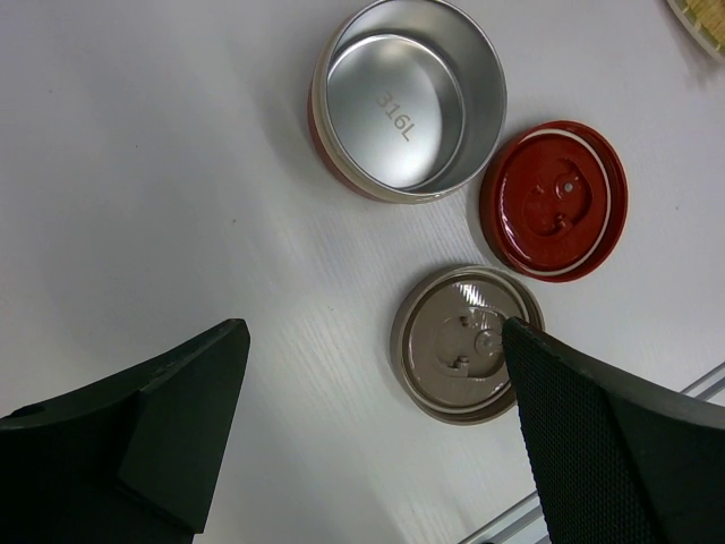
The sideways correction needed to align the end effector with the red lid is 0.137 m to the right.
In the pointing direction, the distance still to close between the jaws and the red lid is 0.182 m.
